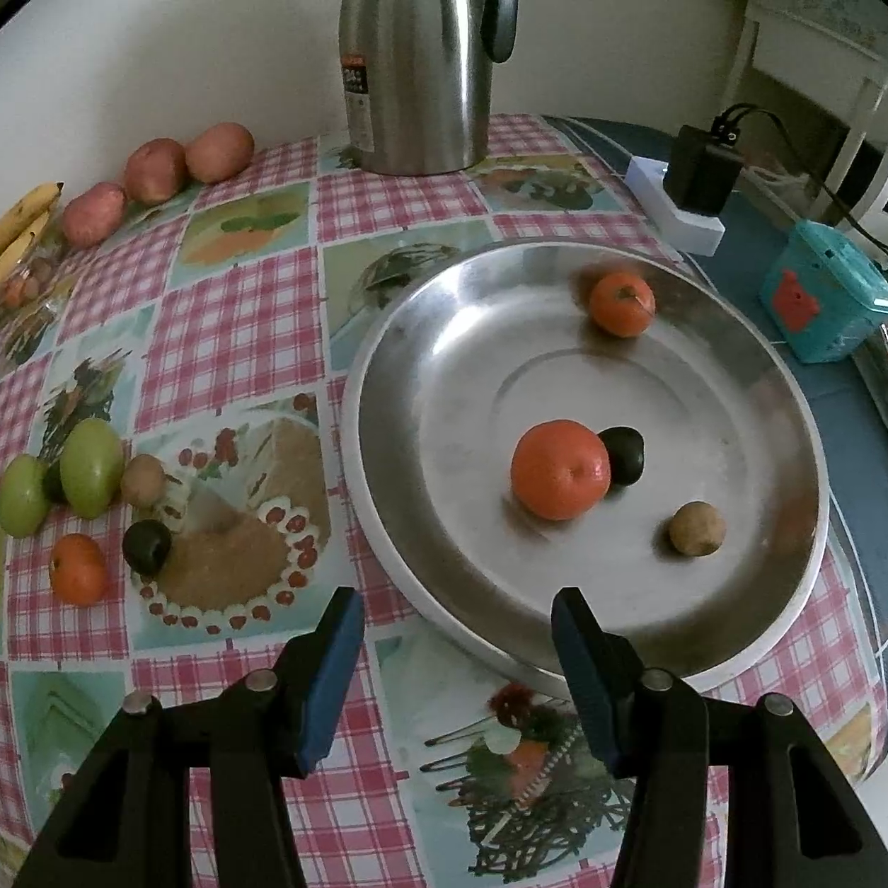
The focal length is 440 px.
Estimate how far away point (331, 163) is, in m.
0.319
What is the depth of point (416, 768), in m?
0.144
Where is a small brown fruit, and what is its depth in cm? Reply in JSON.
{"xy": [698, 528], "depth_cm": 16.5}
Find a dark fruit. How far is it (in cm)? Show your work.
Location: (623, 442)
Endpoints: (617, 426), (633, 483)
Size in the image = sqrt((633 - 617)^2 + (483 - 426)^2) = 59 px
Physical size ≈ 2.6 cm
Distance from the camera = focal length * physical size / size in the image = 440 * 2.6 / 59 = 19.4 cm
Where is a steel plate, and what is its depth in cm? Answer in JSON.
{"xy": [489, 349], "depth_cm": 22.0}
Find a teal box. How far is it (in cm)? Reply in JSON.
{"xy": [804, 301], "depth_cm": 20.6}
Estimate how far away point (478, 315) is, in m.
0.222
